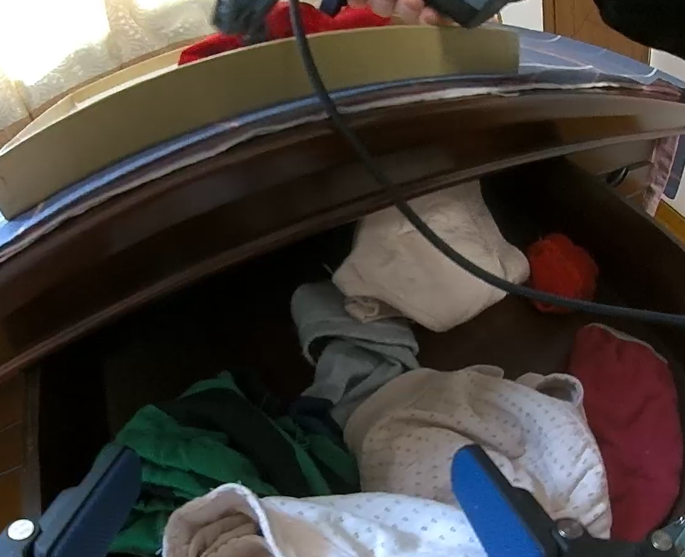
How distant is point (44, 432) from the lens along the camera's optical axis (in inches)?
5.06

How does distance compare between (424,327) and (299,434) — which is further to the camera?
(424,327)

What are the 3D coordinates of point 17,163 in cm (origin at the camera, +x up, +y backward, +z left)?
(5.9, -11.7, 13.7)

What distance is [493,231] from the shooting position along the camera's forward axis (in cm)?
28.2

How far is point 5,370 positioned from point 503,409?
24.0cm

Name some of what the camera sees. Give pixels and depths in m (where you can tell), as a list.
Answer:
- orange-red ball (562, 270): 0.242 m
- red cloth (311, 19): 0.264 m
- green garment (206, 449): 0.136 m
- black cable (439, 242)

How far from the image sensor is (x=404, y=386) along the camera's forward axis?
19.8cm

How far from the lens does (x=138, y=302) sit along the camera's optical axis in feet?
0.497

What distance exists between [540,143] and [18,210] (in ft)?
0.965

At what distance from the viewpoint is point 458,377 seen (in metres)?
0.185

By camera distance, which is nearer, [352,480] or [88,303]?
[88,303]

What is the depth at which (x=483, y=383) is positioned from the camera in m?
0.172

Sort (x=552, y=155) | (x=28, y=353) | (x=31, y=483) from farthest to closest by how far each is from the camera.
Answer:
(x=552, y=155)
(x=28, y=353)
(x=31, y=483)

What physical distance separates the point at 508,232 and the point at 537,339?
0.384ft

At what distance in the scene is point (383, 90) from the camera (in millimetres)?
160

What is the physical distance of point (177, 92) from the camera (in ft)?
0.448

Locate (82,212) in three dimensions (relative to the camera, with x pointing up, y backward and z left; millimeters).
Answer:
(29, -117, 95)

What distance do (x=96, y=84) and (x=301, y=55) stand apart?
0.954 ft
